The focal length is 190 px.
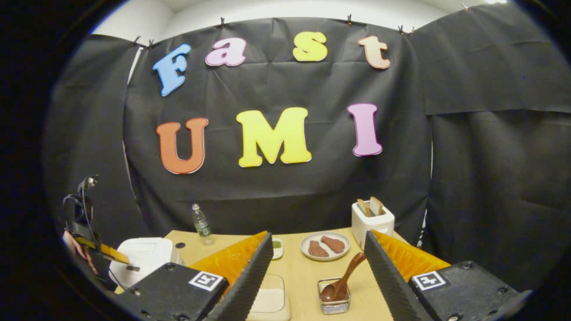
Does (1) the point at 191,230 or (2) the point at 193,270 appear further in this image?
(1) the point at 191,230

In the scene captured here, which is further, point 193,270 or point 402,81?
point 402,81

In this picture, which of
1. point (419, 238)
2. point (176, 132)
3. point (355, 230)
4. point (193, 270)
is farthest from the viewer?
point (419, 238)

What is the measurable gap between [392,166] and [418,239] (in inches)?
27.81

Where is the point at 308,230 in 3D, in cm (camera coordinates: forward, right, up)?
(92.0, 10.9, -42.7)

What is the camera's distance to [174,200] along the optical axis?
2.807 feet

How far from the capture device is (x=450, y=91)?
0.656m

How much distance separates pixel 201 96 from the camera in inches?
33.31

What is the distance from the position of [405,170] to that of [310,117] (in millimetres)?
648

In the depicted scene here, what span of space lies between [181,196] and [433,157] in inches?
58.25

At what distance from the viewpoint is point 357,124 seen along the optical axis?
89.0 centimetres

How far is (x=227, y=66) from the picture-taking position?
0.858 meters

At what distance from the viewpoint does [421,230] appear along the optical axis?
0.952 meters

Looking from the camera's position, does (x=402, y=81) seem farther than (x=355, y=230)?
Yes

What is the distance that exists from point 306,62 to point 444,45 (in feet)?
2.924

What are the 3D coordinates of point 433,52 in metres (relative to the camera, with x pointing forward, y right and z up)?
(0.678, 0.884, 0.803)

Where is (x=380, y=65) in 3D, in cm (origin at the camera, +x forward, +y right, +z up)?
(89.5, 55.8, 68.0)

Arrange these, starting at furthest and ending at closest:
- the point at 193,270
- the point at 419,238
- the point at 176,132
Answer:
the point at 419,238 → the point at 176,132 → the point at 193,270

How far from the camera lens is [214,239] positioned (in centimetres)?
77.0

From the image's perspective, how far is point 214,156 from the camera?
878mm

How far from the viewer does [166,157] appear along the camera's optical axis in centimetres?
83.5

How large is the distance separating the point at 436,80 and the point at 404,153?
0.588m

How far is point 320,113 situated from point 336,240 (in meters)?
0.694
